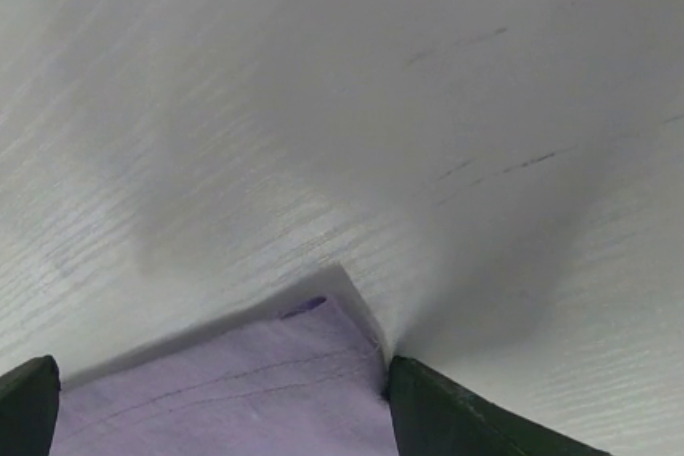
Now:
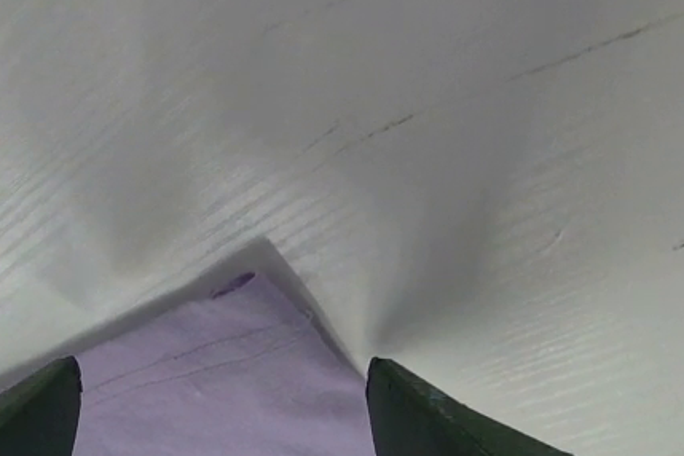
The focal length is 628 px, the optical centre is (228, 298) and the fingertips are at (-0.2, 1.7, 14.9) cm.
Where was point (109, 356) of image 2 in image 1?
[169, 370]
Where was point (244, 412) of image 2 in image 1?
[300, 438]
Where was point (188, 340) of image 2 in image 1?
[251, 360]
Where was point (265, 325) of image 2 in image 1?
[331, 351]
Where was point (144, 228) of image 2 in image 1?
[219, 246]
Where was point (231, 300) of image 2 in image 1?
[300, 322]
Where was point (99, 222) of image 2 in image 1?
[165, 239]
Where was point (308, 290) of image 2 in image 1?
[376, 319]
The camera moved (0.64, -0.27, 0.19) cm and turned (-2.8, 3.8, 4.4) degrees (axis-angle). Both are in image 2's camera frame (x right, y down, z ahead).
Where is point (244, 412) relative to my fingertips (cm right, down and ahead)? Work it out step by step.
Same point in image 1: (300, 438)
Lens distortion: small
With the camera's turn undone = (300, 438) rotated by (2.8, -3.8, -4.4) degrees = (267, 401)
Disparity in x = 267 - 244 = 23 px
Pixels from centre = 267 - 228 = 39 px
Depth = (focal length * move right - pixels from centre * move ahead) / disparity = (628 * 0.64 - 39 * 0.19) / 23 = (401.92 - 7.41) / 23 = 394.51 / 23 = 17.2 cm
Right of the camera = (x - centre x) * depth / focal length = (244 - 228) * 17.2 / 628 = 0.4 cm
Down from the camera = (y - centre y) * depth / focal length = (412 - 298) * 17.2 / 628 = 3.1 cm
Offset = (right, down, depth) - fingertips = (0.4, 3.1, 17.2) - (-0.2, 1.7, 14.9) = (0.6, 1.4, 2.3) cm
Would the fingertips close on that exact spot? no
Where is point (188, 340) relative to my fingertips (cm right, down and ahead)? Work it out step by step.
Same point in image 1: (251, 360)
Lens distortion: small
With the camera's turn undone = (251, 360) rotated by (2.8, -3.8, -4.4) degrees = (213, 329)
Disparity in x = 213 - 188 = 25 px
Pixels from centre = 213 - 228 = -15 px
Depth = (focal length * move right - pixels from centre * move ahead) / disparity = (628 * 0.64 - (-15) * 0.19) / 25 = (401.92 - (-2.85)) / 25 = 404.77 / 25 = 16.2 cm
Right of the camera = (x - centre x) * depth / focal length = (188 - 228) * 16.2 / 628 = -1.0 cm
Down from the camera = (y - centre y) * depth / focal length = (340 - 298) * 16.2 / 628 = 1.1 cm
Offset = (right, down, depth) - fingertips = (-1.0, 1.1, 16.2) - (-0.2, 1.7, 14.9) = (-0.8, -0.6, 1.3) cm
Would the fingertips close on that exact spot? maybe
